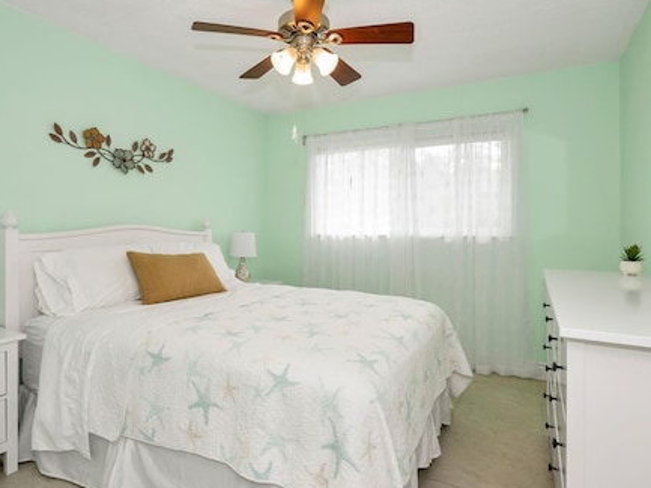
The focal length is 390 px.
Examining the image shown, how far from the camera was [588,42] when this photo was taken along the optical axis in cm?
293

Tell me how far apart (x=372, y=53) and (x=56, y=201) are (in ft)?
8.02

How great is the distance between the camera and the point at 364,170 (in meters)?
4.03

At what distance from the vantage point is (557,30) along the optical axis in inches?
109

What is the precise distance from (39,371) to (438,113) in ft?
11.9

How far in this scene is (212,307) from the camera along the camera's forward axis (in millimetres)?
2280

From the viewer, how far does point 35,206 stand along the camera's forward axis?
7.87 ft

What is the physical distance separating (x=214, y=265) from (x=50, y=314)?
121 centimetres

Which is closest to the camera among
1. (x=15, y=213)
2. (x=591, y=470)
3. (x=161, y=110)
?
(x=591, y=470)

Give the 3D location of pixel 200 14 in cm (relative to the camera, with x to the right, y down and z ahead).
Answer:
(-77, -140, 244)

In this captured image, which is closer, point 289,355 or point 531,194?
point 289,355

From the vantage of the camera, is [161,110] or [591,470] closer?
[591,470]

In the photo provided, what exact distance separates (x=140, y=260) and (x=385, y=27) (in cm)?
193

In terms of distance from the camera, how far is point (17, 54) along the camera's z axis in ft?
7.63

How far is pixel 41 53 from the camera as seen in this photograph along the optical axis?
2453 millimetres

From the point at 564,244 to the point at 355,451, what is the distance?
9.60 feet

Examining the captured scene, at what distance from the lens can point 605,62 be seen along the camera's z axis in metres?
3.24

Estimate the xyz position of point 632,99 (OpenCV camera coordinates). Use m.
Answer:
(2.06, -0.97, 2.81)

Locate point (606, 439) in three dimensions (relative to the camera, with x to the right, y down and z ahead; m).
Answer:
(0.71, 0.50, 1.01)

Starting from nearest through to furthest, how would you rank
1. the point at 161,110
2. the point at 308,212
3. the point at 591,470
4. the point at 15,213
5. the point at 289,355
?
the point at 591,470 → the point at 289,355 → the point at 15,213 → the point at 161,110 → the point at 308,212

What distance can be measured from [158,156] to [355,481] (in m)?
2.91

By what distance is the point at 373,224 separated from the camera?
13.1 ft

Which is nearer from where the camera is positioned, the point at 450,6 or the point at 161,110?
the point at 450,6
